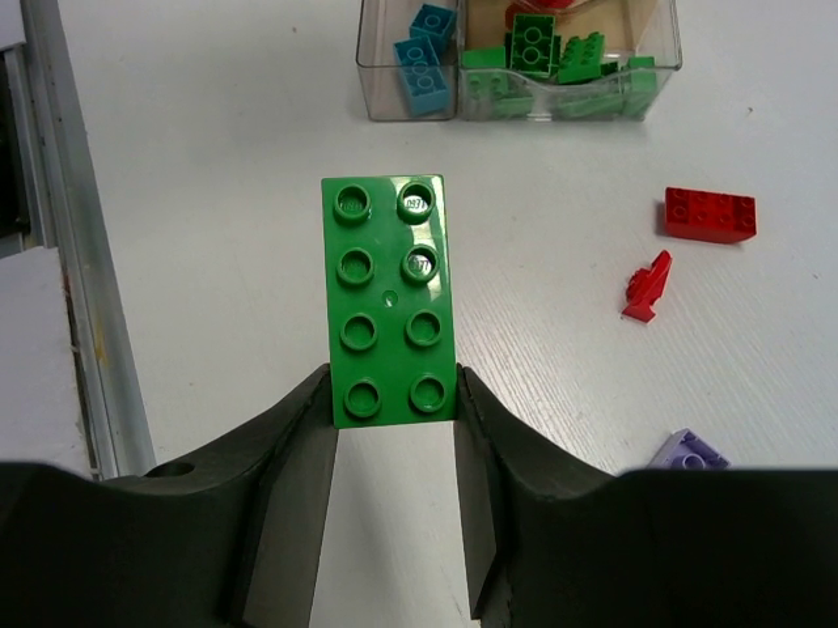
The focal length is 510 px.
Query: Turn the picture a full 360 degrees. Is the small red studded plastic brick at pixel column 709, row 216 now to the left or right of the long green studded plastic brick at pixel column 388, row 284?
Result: right
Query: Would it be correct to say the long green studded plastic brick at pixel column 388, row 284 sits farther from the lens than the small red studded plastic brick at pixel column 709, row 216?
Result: no
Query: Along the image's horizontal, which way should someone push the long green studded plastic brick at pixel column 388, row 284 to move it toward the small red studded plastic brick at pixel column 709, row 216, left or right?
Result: right
